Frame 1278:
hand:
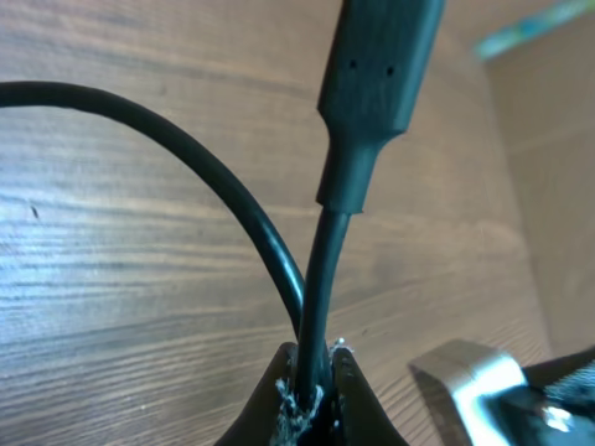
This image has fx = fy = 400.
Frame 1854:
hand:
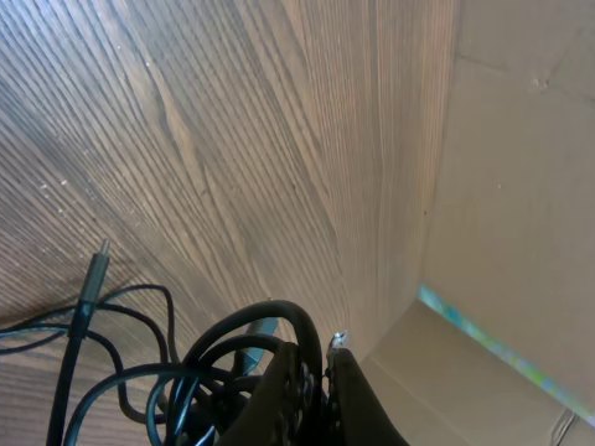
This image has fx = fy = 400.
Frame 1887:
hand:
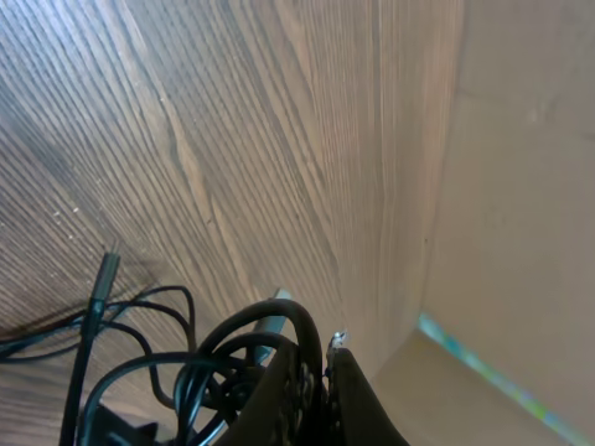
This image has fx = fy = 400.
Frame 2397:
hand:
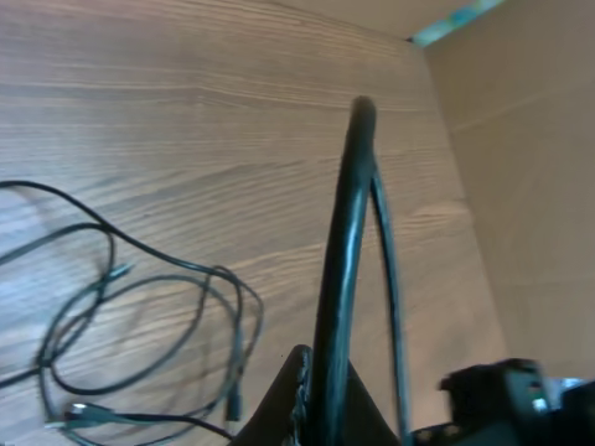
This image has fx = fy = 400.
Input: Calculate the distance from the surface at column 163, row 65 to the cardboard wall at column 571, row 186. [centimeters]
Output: 77.7 cm
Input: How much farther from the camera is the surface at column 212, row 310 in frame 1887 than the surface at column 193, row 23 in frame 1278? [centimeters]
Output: 10.6 cm
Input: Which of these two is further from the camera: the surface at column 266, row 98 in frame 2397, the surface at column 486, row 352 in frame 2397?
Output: the surface at column 486, row 352 in frame 2397
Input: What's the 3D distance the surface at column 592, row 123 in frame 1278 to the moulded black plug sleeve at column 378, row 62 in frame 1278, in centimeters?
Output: 84.4 cm
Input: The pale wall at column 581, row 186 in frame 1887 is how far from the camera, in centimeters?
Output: 49.1 cm
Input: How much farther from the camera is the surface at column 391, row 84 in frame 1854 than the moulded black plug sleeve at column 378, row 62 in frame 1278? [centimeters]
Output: 37.9 cm
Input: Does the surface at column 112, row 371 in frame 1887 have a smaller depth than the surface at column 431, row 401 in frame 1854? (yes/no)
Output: yes
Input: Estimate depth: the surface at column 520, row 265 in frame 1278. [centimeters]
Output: 72.5 cm
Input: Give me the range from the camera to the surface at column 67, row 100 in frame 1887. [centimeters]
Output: 22.6 cm
